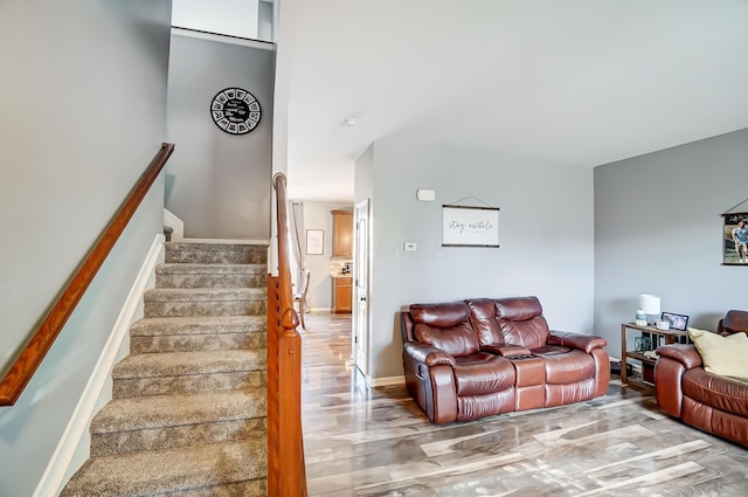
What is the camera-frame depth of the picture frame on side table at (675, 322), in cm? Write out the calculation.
Edge pixels: (661, 318), (688, 323)
Real span across the line of sight ~ 29.5 cm
Span in pixels = sqrt((688 - 661)**2 + (323 - 318)**2) = 27 px
Focal length ~ 340 px
Distance from the camera = focal length * real span / span in pixels = 340 * 29.5 / 27 = 371.5 cm
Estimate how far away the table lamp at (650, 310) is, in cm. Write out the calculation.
Edge pixels: (649, 294), (649, 322)
Real span across the line of sight ~ 31.1 cm
Span in pixels = 322 - 294 = 28 px
Distance from the camera = focal length * real span / span in pixels = 340 * 31.1 / 28 = 377.6 cm
